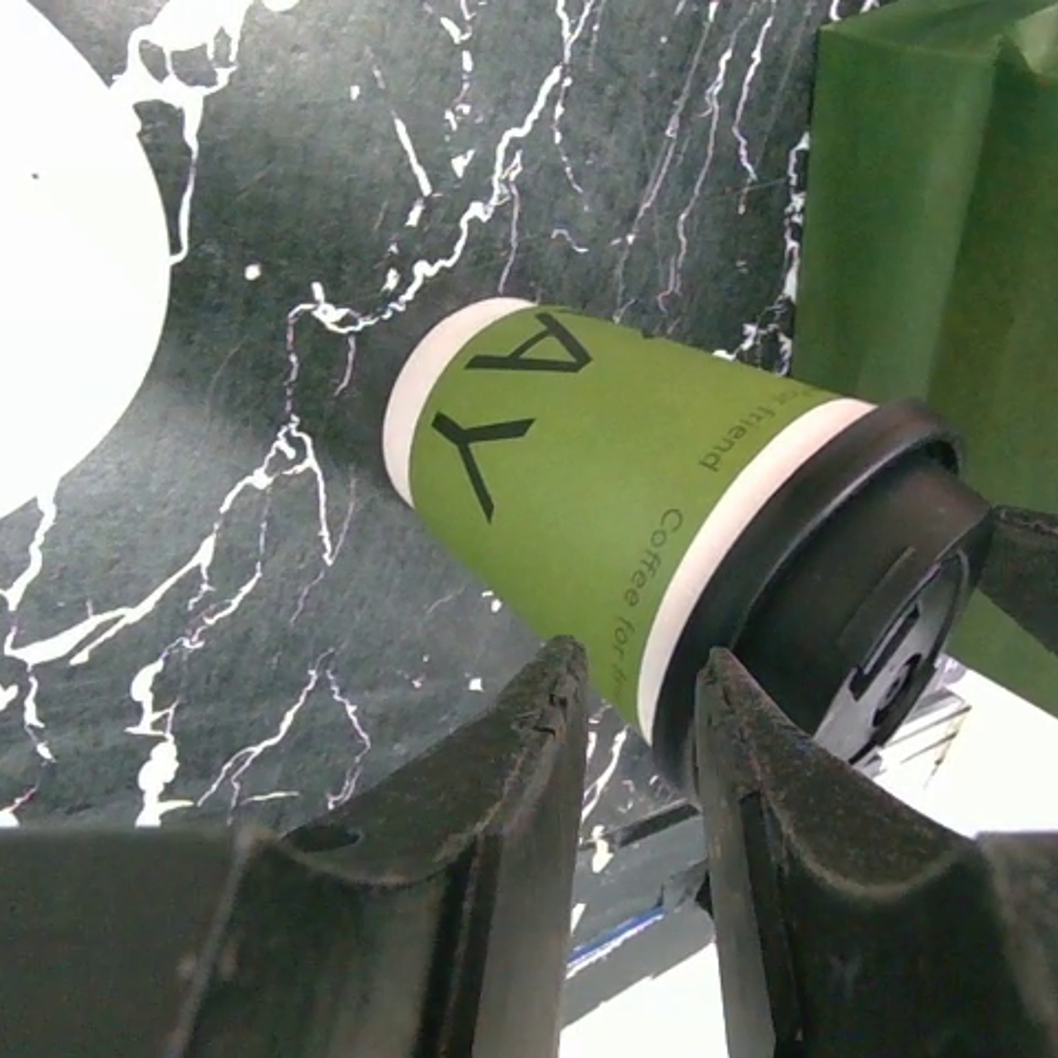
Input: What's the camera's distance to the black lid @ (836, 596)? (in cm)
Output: About 15.4 cm from the camera.
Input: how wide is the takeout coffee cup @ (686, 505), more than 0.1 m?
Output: no
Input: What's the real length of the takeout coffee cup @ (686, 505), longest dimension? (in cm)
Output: Maybe 12.8 cm.
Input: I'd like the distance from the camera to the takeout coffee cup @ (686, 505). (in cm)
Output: Estimated at 16.3 cm.
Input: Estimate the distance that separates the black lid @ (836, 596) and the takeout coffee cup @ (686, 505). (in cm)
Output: I get 3.0 cm.
